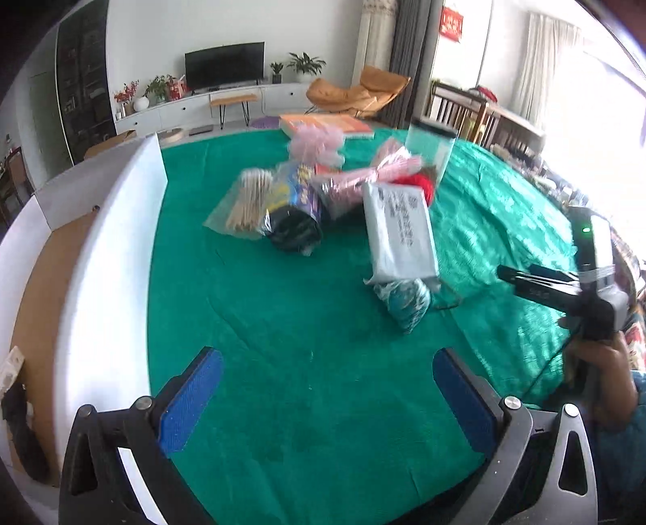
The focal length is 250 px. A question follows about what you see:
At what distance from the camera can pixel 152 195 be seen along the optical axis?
10.09 inches

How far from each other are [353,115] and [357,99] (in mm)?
153

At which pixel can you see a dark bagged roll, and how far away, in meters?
[293,228], 0.247 meters

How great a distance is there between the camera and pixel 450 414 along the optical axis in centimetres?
16.1

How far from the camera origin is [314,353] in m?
0.191

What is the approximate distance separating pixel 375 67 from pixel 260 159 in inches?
104.69

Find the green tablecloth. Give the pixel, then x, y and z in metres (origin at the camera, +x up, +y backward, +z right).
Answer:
[307,343], at (-0.053, -0.196, -0.015)

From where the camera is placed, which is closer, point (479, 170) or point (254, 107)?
point (479, 170)

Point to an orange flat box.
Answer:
(323, 123)

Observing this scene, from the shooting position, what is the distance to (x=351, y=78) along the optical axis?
221.7cm

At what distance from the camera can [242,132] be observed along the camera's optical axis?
516mm

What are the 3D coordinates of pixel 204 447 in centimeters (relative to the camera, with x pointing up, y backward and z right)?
(-12.1, -13.1, -8.7)

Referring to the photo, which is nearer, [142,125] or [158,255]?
[158,255]

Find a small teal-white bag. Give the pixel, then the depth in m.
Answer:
(406, 303), 0.202 m

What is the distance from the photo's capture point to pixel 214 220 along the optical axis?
0.264 m

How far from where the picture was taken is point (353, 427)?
0.509 feet

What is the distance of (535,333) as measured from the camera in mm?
213

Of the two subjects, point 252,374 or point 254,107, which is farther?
point 254,107

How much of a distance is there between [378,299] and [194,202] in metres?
0.284

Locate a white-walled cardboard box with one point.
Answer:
(93, 283)

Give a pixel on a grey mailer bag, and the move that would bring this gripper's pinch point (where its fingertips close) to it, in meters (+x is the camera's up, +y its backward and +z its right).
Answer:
[398,234], offset (0.076, -0.099, 0.069)

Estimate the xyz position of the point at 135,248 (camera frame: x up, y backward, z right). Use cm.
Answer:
(2.9, -19.0, -18.7)

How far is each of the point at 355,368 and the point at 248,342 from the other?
0.088m
